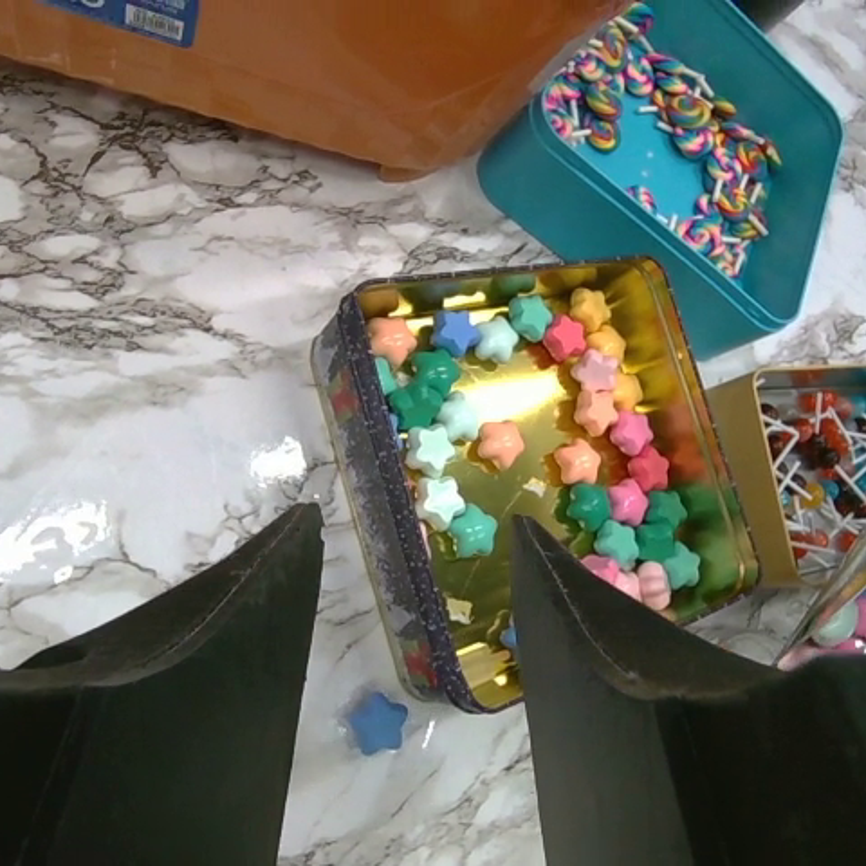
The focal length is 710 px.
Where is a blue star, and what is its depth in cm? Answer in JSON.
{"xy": [374, 720], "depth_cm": 28.0}
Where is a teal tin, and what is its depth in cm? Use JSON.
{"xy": [563, 190], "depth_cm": 35.0}
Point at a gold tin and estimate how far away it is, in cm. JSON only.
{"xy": [735, 401], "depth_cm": 37.9}
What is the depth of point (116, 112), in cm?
30.0
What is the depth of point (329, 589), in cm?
29.6
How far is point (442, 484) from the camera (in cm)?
30.7
